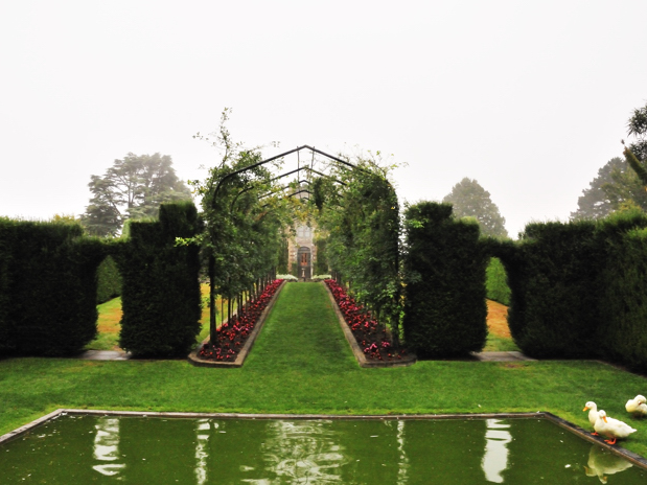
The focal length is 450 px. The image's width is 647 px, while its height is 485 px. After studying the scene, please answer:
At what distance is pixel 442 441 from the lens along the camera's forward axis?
18.8 ft

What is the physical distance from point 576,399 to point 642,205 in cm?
3609

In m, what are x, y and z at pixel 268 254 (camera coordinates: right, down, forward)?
(-2.33, 0.50, 18.88)

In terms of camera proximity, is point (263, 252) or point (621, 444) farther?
point (263, 252)

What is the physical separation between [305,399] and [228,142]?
6.62 m

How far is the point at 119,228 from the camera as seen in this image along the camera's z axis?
130 ft

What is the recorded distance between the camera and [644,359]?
872 cm

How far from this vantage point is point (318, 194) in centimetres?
1348

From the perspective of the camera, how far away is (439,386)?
8287mm

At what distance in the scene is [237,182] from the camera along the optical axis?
452 inches

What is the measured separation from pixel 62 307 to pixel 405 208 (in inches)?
330

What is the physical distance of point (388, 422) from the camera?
6528 mm

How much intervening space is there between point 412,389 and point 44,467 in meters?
5.68

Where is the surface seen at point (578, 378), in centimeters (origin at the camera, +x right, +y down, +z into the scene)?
(485, 259, 872)

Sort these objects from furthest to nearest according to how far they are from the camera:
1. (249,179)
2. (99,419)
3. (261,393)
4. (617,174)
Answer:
1. (617,174)
2. (249,179)
3. (261,393)
4. (99,419)

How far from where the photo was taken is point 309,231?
41.0 meters

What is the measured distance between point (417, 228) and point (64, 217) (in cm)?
3022

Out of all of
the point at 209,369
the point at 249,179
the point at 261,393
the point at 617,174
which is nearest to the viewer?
the point at 261,393

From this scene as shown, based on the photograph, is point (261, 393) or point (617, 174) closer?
point (261, 393)

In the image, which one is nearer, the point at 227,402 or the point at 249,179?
the point at 227,402

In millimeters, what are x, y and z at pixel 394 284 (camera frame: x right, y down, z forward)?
(1596, 954, 10219)

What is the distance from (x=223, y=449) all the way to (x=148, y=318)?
229 inches

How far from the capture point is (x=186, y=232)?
10.7 m
